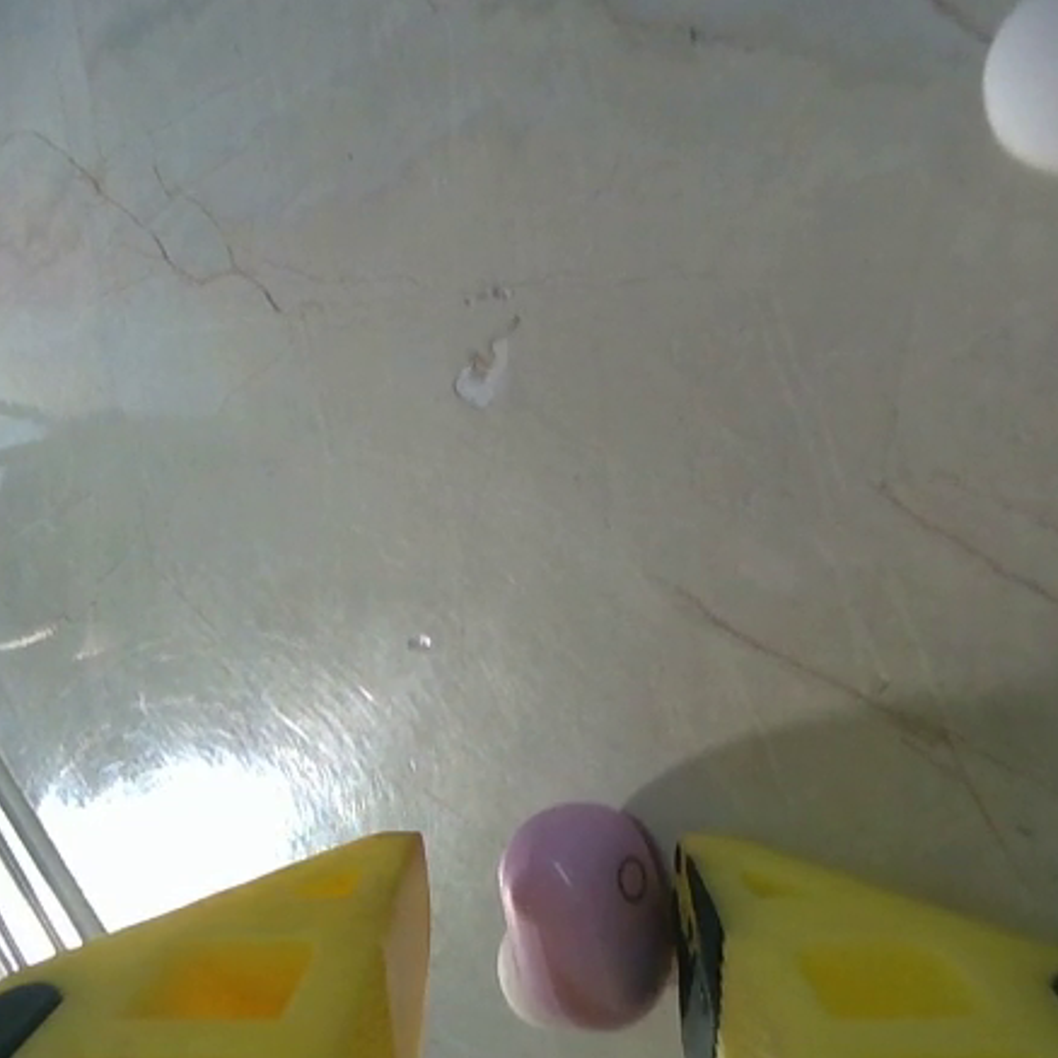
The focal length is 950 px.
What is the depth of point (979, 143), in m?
0.066
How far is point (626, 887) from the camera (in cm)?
9.1
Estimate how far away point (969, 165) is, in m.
0.066
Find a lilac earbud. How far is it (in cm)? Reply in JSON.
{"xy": [588, 916], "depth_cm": 8.9}
